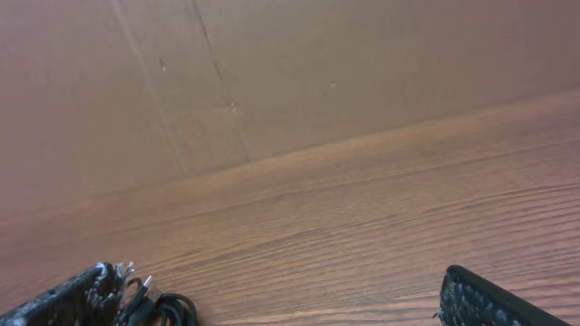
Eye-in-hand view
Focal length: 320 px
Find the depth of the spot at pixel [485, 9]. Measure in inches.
20.3

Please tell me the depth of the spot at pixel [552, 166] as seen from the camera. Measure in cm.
39.0

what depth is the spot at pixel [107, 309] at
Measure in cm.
8.4

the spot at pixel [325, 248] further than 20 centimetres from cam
Yes

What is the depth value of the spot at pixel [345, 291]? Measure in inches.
12.3

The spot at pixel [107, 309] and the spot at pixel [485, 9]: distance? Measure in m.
0.632

